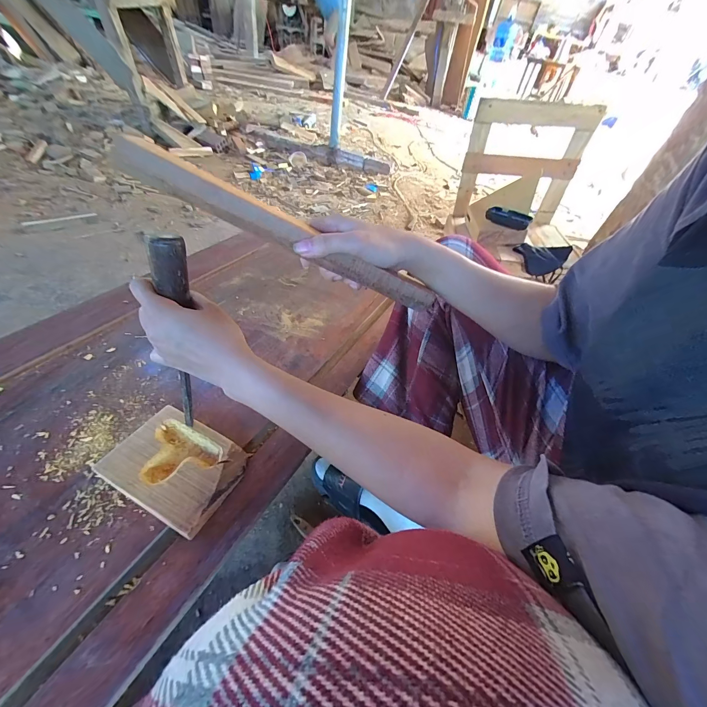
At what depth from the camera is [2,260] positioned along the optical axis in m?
0.956

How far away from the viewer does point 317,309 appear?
0.643 m

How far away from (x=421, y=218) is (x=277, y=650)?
1710 millimetres

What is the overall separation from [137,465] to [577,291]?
0.526 meters

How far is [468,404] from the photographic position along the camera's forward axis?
456 millimetres

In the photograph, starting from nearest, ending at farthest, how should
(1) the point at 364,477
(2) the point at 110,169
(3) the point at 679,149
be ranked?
(1) the point at 364,477, (3) the point at 679,149, (2) the point at 110,169

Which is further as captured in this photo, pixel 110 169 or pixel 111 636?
pixel 110 169

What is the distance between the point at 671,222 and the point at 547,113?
802 mm

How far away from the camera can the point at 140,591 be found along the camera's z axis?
305 millimetres

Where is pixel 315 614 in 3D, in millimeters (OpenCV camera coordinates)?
(-9, 62, 74)

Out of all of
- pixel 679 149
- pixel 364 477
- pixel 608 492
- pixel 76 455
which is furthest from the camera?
pixel 679 149

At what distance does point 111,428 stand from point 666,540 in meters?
0.536

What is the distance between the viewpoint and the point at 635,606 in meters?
0.109

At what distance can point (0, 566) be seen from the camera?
0.307 metres

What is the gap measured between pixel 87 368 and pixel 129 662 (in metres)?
0.390

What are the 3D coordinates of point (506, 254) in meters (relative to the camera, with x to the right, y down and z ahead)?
(0.390, -0.252, 0.796)

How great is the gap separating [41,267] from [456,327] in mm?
1214

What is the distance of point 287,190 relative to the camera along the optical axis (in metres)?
1.626

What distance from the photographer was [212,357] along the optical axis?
28.7cm

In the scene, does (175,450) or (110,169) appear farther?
(110,169)

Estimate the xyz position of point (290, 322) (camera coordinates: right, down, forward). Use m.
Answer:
(-0.121, -0.060, 0.606)

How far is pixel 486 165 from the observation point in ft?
2.902

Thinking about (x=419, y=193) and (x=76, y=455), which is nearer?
(x=76, y=455)
